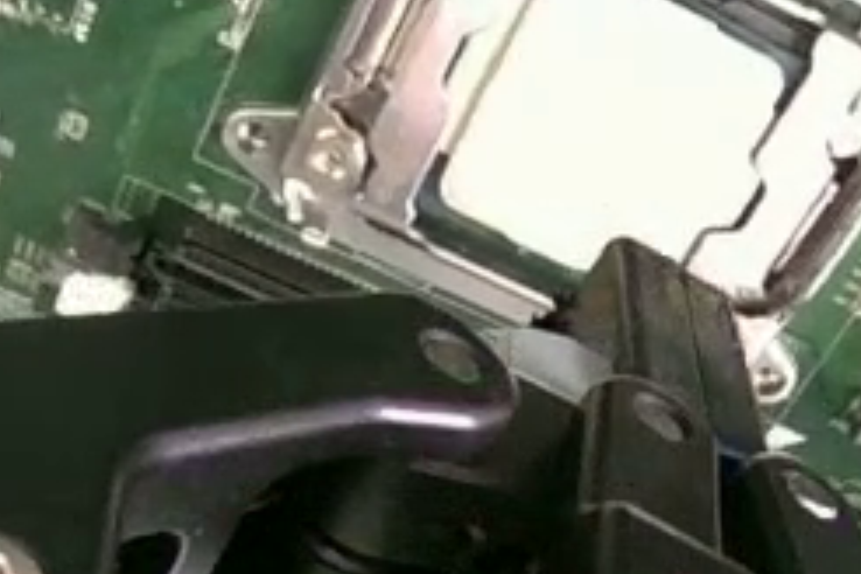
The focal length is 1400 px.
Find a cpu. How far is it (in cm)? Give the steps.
Location: (617, 110)
Opposite edges: (552, 256), (683, 8)
Size in pixels = √((683 − 552)² + (256 − 8)²) = 280 px
True size ≈ 4.2 cm
Distance from the camera = focal length × true size ÷ size in pixels = 1400 × 4.2 ÷ 280 = 21.0 cm
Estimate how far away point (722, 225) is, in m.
0.215
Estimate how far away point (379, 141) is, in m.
0.208
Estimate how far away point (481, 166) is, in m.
0.208
